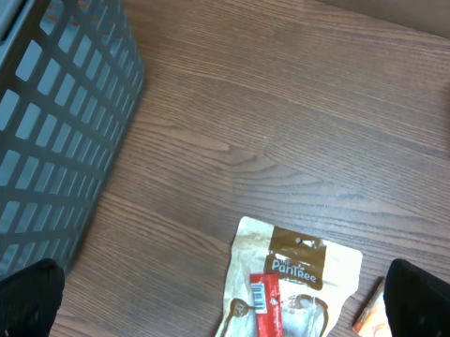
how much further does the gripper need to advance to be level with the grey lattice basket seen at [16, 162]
About 125 mm, forward only.
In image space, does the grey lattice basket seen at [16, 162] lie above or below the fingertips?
The grey lattice basket seen at [16, 162] appears above the fingertips in the photo.
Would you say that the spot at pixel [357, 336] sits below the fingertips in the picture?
Yes.
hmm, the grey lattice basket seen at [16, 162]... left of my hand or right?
Left.
